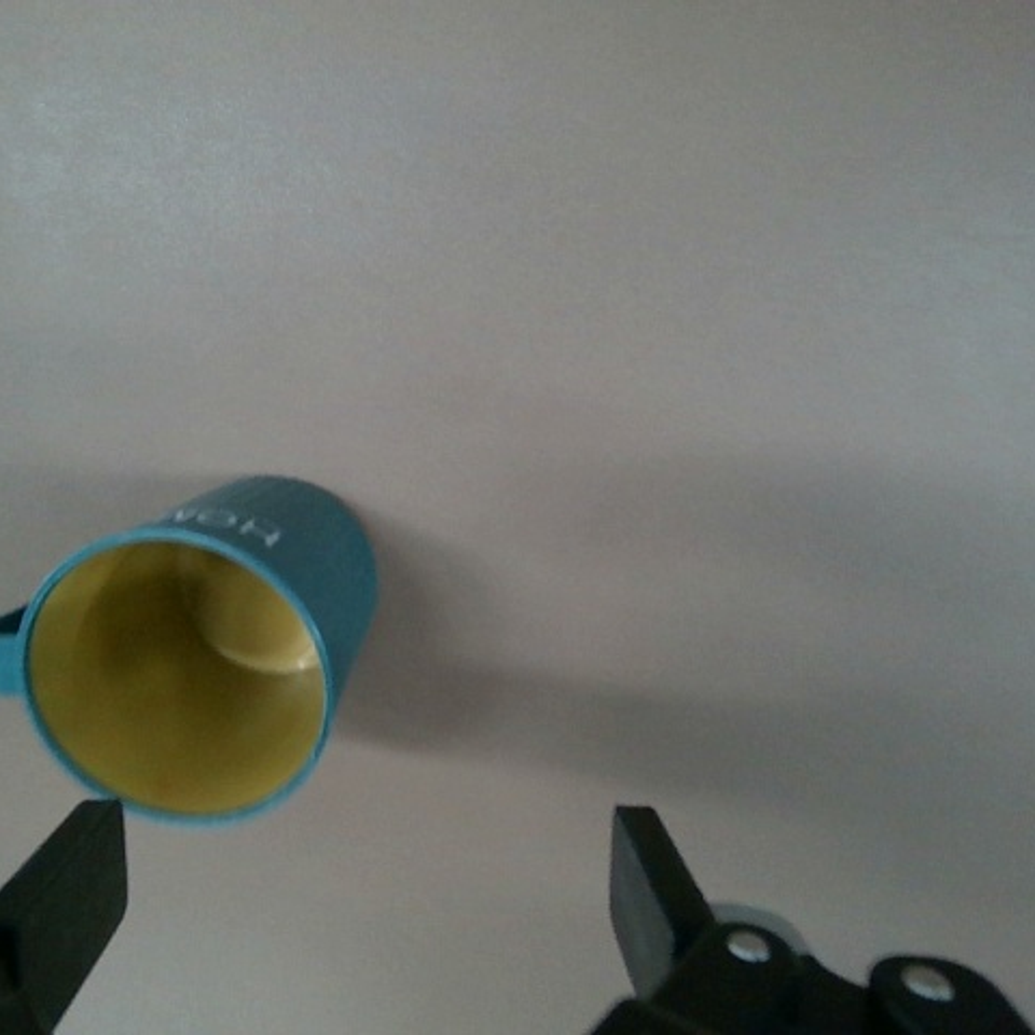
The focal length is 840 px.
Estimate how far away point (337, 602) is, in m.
0.239
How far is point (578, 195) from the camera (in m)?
0.260
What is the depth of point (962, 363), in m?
0.261
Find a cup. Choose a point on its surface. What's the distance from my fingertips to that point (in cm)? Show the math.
Where the fingertips would meet: at (377, 824), depth ≈ 16.4 cm
Cup: at (180, 656), depth ≈ 28.8 cm
Forward = object depth − fingertip depth = 28.8 − 16.4 = 12.4 cm
Right of the fingertips ≈ -7.7 cm
Down from the fingertips ≈ -1.3 cm
Distance = √(forward² + right² + down²) = √(12.4² + (-7.7)² + (-1.3)²) = 14.7 cm
